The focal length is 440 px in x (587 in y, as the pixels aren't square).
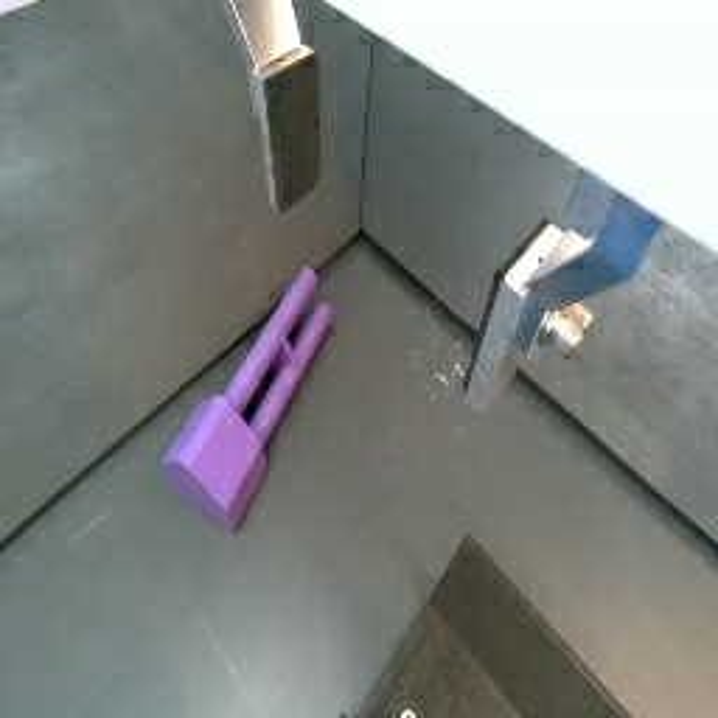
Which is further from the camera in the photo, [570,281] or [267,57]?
[267,57]

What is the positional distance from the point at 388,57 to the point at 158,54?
19.5 cm

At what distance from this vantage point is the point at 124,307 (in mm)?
308

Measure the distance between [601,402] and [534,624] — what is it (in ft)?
0.45

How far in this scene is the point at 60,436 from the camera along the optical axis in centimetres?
29.1

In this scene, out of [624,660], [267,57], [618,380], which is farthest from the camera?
[618,380]

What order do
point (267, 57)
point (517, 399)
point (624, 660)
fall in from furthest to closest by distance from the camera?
point (517, 399), point (624, 660), point (267, 57)

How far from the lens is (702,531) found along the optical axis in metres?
0.29

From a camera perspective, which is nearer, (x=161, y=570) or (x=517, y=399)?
(x=161, y=570)

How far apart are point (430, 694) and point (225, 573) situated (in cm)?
13.3

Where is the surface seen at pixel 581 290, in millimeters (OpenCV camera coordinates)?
(52, -12, 99)

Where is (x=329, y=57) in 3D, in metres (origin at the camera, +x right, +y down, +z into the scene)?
(-0.018, -0.200, 0.381)

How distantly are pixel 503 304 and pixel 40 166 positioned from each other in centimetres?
30.3

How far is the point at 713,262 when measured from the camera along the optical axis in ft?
0.91

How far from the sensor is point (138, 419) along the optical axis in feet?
1.03

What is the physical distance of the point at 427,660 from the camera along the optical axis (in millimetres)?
247

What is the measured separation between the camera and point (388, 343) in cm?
35.9

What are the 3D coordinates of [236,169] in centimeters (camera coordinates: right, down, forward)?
(-8.9, -11.4, 34.4)

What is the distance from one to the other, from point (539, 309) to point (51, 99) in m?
0.32

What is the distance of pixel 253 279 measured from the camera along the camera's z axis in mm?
356

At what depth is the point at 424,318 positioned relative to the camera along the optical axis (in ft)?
1.22

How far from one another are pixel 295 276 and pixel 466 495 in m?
0.19

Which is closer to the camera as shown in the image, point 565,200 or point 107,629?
point 107,629
